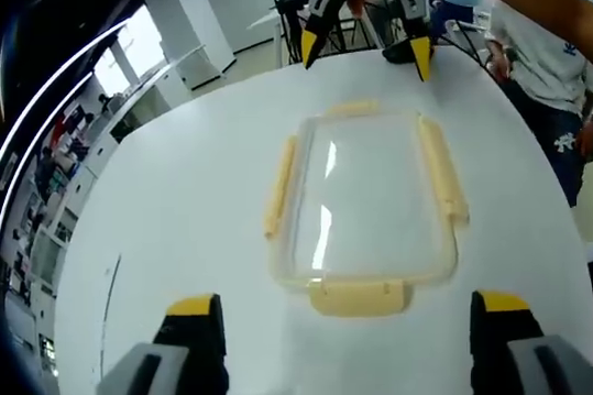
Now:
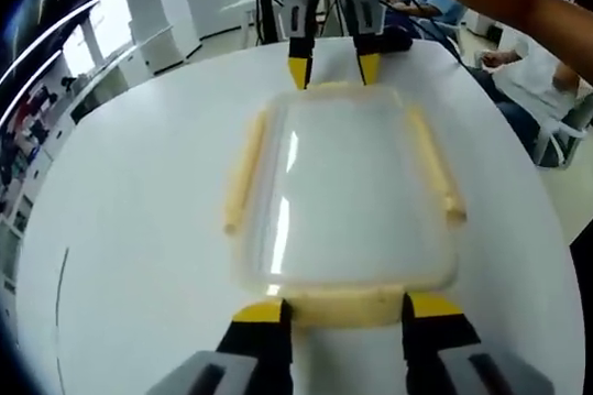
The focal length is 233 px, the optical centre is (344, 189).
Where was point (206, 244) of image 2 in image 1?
[248, 248]
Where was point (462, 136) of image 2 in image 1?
[479, 143]
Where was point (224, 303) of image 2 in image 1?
[264, 300]
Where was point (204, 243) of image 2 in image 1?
[246, 247]
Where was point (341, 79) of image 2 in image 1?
[366, 95]
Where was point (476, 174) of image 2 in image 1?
[490, 180]
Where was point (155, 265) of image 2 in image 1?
[203, 266]
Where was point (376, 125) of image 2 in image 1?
[397, 139]
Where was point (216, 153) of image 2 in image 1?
[256, 170]
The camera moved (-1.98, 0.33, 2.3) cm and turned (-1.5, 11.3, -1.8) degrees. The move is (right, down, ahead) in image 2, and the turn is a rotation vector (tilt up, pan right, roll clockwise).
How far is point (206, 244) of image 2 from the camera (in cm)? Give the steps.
In image 1: (248, 248)
Lens distortion: too large to triangulate
Depth by eye ~ 14.3 cm
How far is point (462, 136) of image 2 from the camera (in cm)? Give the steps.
In image 1: (479, 143)
Lens distortion: too large to triangulate
Depth by eye ~ 20.0 cm
